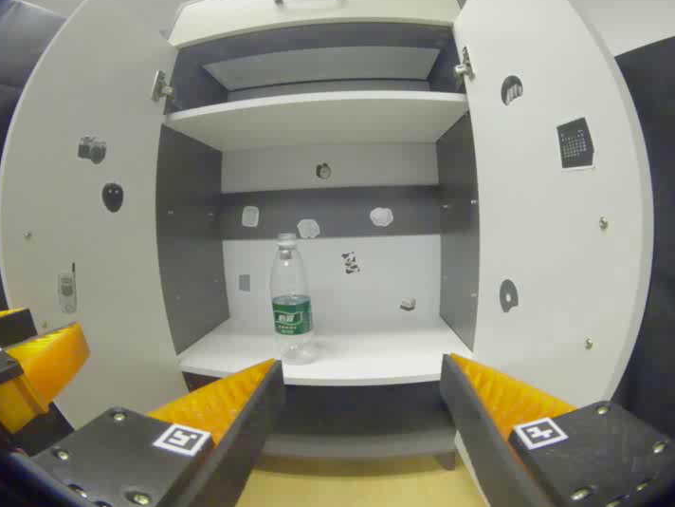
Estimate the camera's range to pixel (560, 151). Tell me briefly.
Roughly 0.186 m from the viewpoint.
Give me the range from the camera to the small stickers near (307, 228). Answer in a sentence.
It's roughly 0.651 m from the lens.
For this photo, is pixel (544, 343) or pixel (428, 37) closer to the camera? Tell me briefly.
pixel (544, 343)
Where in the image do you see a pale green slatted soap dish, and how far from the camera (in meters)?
I can't see the pale green slatted soap dish here.
